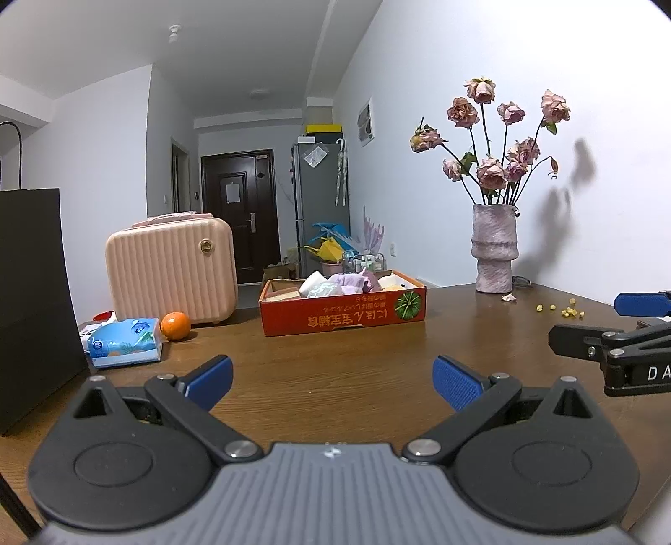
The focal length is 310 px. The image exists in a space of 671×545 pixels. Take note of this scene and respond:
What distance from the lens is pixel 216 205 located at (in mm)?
4635

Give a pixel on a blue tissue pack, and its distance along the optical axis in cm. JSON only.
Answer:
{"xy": [125, 343], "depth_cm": 44.1}

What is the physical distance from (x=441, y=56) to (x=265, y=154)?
3.983 meters

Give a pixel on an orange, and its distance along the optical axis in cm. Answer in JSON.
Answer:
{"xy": [175, 326], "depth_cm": 56.6}

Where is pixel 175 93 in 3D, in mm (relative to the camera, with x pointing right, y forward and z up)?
(-1942, 2978, 2293)

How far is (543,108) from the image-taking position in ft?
1.759

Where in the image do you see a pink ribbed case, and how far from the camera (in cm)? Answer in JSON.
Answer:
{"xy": [169, 270], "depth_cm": 61.4}

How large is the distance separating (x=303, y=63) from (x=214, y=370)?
11.888 ft

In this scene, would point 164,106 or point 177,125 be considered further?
point 177,125

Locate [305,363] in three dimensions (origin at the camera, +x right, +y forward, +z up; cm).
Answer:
(-4.3, 46.8, -12.6)

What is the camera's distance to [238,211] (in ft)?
15.516

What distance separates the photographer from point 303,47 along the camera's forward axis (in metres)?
2.441

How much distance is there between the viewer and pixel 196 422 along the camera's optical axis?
0.221 feet

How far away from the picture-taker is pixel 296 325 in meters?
0.589

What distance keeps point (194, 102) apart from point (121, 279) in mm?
3968

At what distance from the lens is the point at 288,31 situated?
2114 millimetres

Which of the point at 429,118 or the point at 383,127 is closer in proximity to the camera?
the point at 429,118

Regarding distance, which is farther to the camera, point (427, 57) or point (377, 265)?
point (377, 265)

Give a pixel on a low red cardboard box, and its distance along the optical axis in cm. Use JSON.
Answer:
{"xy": [343, 313], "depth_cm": 59.5}

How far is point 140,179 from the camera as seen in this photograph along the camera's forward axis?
2.378 m

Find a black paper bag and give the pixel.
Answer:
[33, 302]

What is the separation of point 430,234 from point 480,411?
5.261 feet
